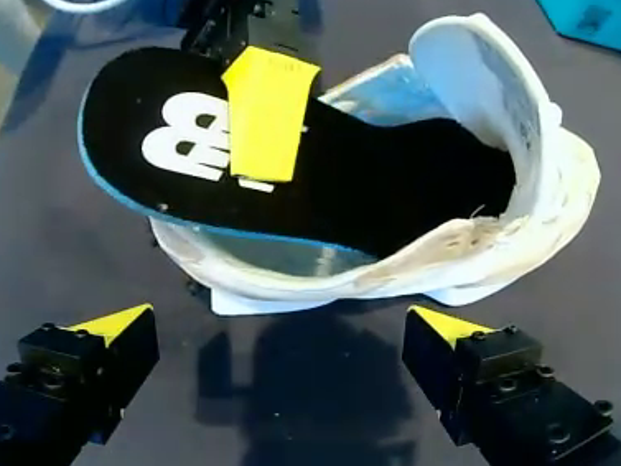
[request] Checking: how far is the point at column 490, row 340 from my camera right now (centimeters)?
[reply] Roughly 7.6 cm from the viewpoint.
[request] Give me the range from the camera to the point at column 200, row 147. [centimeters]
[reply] Close to 9.8 cm.
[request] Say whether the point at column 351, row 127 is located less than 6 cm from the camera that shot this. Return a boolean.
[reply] false
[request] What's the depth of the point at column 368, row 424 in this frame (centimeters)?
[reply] That's 20.1 cm.
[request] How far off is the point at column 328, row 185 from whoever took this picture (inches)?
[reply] Somewhere near 4.8 in.
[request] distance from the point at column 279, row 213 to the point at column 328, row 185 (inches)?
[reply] The distance is about 0.9 in.
